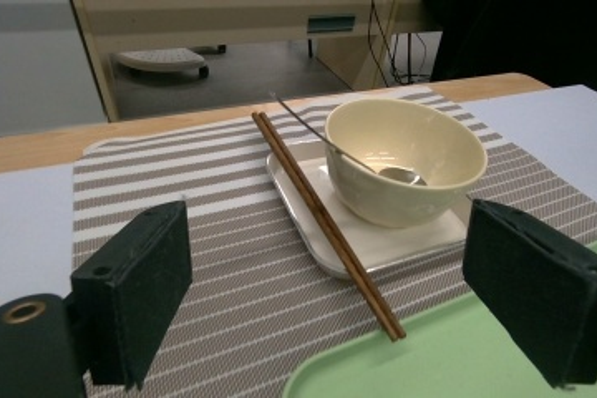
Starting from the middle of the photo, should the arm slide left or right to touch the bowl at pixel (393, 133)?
Right.
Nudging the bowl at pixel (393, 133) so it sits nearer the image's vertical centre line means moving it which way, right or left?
Left.
